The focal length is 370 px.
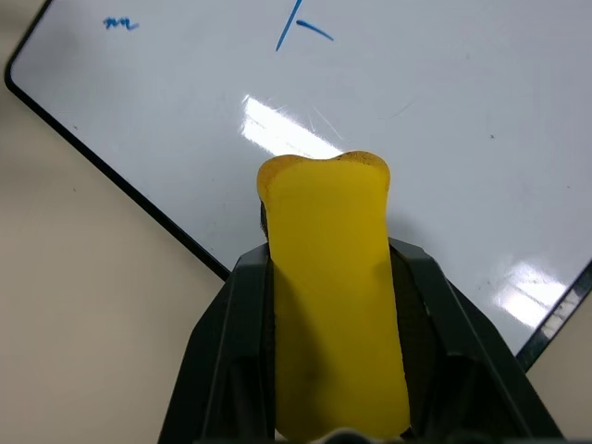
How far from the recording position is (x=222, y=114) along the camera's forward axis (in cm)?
15.7

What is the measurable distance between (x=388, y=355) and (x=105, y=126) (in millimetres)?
162

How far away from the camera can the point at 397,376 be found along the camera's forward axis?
7.8 cm

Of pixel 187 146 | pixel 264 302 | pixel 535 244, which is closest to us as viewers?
pixel 264 302

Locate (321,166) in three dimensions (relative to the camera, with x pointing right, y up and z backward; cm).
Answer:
(0.8, 1.4, -9.3)

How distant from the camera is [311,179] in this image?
9.2 centimetres

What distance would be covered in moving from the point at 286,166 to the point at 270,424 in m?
0.06

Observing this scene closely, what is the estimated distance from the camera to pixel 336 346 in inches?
3.13

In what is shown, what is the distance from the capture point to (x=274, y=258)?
0.286 feet

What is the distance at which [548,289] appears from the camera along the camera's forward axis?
0.370 feet

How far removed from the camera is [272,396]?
0.07 m

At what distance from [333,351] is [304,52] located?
121 mm

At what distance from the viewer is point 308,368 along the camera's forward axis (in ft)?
0.26

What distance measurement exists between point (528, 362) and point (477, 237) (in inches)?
1.61

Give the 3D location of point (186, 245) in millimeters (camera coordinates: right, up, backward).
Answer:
(-44, -10, -152)

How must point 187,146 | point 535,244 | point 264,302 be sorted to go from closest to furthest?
point 264,302, point 535,244, point 187,146

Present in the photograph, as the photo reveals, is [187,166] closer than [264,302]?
No

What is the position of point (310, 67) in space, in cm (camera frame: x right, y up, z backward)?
(0.8, 6.3, -14.9)

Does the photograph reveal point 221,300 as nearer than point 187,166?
Yes

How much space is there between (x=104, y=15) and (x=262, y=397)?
19.8 cm

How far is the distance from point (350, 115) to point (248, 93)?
0.04 metres

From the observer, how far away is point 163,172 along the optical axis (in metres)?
0.16

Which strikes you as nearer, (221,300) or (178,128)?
(221,300)
